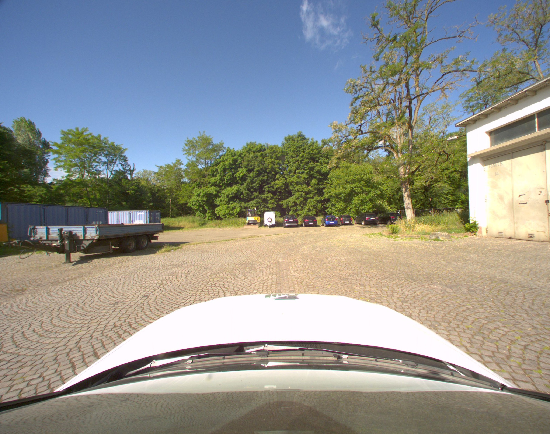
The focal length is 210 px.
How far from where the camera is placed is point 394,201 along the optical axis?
154ft

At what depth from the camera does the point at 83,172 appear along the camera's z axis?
35.4m

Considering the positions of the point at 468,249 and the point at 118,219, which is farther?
the point at 118,219

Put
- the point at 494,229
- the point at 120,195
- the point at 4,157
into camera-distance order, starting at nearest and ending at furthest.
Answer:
the point at 494,229 → the point at 4,157 → the point at 120,195

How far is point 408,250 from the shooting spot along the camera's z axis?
7356 mm

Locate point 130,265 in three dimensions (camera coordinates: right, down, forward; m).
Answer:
(-5.22, 1.72, 7.25)

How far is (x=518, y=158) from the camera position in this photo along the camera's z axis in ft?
27.0

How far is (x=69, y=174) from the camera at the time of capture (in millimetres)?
30525

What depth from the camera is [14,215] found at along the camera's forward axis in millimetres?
11946

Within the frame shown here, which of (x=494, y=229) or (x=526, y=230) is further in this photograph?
(x=494, y=229)

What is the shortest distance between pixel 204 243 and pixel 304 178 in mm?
29037

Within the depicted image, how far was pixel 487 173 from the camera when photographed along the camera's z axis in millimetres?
9507

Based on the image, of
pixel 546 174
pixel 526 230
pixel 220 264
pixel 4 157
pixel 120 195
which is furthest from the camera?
pixel 120 195

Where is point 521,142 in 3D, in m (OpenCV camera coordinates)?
(9.45, -2.81, 8.03)

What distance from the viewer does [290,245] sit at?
10.6 meters

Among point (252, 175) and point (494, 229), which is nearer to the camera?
point (494, 229)

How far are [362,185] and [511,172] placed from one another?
2505cm

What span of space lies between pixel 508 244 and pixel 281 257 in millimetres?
8128

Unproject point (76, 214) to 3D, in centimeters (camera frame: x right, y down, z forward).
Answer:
(-1546, -10, 1573)

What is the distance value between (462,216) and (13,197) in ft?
137

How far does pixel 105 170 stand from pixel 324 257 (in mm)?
42210

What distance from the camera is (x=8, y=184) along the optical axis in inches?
925

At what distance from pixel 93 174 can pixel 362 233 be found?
39532 mm
